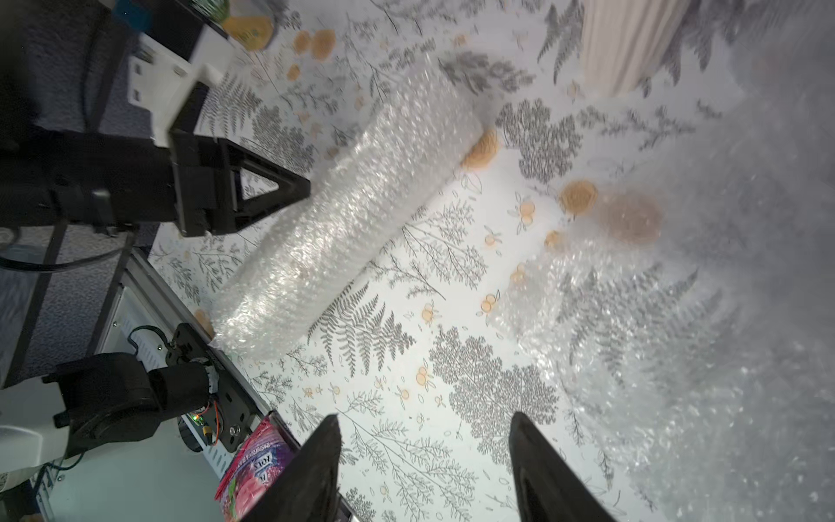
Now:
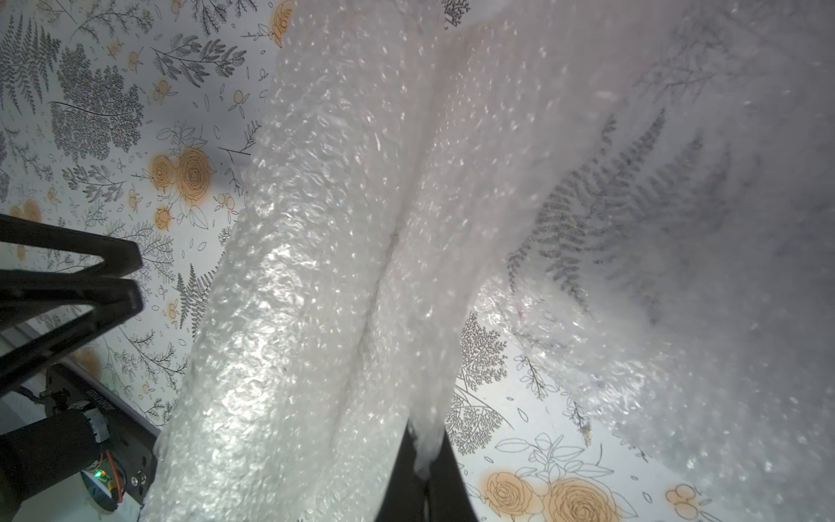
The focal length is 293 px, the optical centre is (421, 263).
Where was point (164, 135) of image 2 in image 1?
hidden
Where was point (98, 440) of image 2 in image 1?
[210, 391]
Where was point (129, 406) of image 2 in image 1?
[238, 371]
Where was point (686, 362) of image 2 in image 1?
[695, 447]
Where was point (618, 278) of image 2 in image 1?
[653, 375]
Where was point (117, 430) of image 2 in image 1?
[224, 387]
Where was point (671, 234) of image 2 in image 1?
[695, 355]
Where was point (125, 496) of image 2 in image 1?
[217, 443]
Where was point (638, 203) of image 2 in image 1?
[674, 328]
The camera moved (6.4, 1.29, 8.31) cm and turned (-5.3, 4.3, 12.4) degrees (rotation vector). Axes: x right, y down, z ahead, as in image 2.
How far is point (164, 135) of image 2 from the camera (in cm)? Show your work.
In image 1: hidden, so can't triangulate
Estimated depth ≈ 26.1 cm
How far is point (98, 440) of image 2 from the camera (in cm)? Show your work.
In image 1: (210, 391)
Lens distortion: small, but non-square pixels can throw off triangulation
Estimated depth ≈ 30.8 cm
